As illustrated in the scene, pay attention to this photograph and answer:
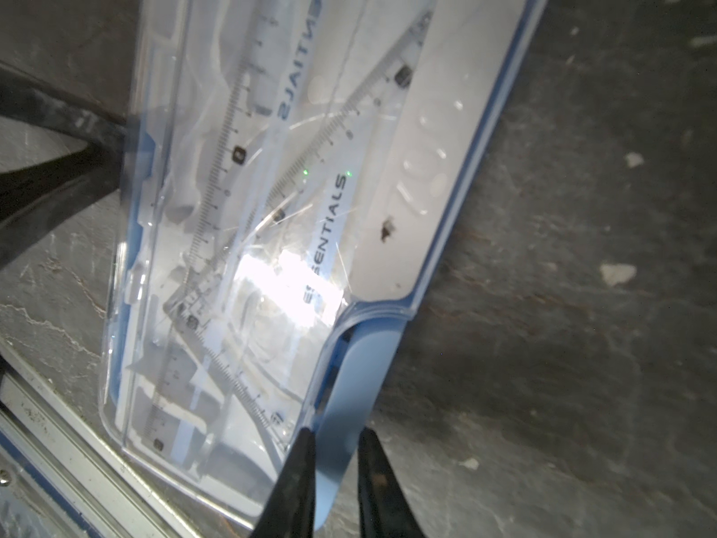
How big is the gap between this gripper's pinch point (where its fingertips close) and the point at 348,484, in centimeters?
3.8

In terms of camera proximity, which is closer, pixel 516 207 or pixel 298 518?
pixel 298 518

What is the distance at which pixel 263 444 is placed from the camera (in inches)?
4.14

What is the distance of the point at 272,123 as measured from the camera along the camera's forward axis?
3.30 inches

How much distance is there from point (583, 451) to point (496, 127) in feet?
0.32

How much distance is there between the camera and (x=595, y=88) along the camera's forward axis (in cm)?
8.1

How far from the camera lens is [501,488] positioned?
0.11m

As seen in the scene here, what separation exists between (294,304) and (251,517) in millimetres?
75

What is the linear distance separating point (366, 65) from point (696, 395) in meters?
0.12

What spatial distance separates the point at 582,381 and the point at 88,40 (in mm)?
208

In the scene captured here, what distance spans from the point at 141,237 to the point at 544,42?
0.13 m

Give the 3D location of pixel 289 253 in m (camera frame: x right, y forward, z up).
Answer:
(-0.021, 0.090, 0.004)

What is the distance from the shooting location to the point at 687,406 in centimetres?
9.0

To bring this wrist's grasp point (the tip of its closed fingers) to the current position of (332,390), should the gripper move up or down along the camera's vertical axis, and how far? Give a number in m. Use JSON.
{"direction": "up", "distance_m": 0.018}

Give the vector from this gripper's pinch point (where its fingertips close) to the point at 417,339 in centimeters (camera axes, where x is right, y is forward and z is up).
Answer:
(2.5, 0.8, 2.8)

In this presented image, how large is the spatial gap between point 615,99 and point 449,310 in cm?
6.6

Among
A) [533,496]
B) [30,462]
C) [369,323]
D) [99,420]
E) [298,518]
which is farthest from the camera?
[30,462]

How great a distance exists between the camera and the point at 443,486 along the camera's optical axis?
0.11 meters

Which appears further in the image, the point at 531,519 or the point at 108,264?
the point at 108,264

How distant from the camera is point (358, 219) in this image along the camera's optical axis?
0.08 metres

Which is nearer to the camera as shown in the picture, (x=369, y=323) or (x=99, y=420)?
(x=369, y=323)

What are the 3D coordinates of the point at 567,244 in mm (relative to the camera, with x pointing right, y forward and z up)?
(59, 89, 7)

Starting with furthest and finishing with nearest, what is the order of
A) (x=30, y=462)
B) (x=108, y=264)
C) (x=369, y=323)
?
(x=30, y=462), (x=108, y=264), (x=369, y=323)

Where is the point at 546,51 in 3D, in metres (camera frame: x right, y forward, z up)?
(0.049, 0.082, 0.053)

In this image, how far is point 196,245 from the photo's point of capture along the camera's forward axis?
0.315 ft

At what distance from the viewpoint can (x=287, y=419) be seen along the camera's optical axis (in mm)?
102

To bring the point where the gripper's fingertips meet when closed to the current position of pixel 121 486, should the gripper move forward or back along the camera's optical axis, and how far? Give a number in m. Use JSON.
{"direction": "forward", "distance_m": 0.059}
